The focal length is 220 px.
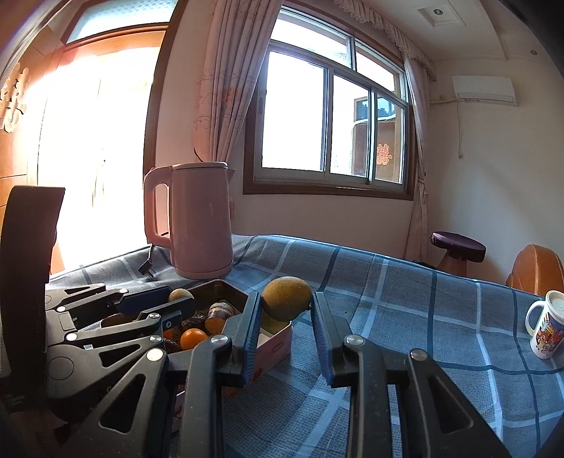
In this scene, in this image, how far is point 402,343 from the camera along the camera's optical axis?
24.8 cm

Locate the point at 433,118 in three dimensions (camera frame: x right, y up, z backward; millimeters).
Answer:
(1739, 1451, -1775)

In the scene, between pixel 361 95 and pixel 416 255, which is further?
pixel 416 255

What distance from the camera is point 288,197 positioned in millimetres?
1312

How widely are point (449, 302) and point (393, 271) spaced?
128mm

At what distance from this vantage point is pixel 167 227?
40.94 inches

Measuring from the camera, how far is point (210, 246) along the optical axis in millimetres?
410

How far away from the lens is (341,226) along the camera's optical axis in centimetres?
159.7

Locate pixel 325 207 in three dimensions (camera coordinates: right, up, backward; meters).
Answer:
(0.286, 0.244, -1.477)

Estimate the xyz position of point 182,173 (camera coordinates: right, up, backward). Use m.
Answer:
(-0.188, 0.129, -0.354)

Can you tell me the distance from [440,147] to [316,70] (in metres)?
1.659

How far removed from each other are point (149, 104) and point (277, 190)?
89.7 cm

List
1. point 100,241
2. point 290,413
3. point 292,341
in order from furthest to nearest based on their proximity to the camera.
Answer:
1. point 100,241
2. point 292,341
3. point 290,413

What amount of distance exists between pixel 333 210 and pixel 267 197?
534mm

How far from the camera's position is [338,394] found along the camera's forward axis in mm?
179

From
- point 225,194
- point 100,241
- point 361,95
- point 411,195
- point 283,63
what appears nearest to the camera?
point 225,194

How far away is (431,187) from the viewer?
79.36 inches

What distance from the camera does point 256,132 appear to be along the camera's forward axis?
3.632ft

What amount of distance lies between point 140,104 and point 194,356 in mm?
1274

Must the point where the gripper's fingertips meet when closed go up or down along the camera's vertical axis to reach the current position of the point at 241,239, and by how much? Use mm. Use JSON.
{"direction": "up", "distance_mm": 44}

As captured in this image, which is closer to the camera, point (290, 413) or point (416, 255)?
point (290, 413)

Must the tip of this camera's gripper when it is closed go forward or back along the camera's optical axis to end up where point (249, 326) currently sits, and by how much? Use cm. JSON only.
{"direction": "back", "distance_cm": 4.0}

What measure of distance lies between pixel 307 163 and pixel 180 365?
1.507m

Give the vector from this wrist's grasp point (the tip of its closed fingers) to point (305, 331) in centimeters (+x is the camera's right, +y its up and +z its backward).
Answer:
(2.7, -8.6, -15.2)

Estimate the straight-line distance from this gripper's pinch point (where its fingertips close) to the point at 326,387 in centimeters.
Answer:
13.9

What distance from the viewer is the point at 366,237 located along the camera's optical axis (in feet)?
5.878

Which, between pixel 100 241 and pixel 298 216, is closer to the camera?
pixel 100 241
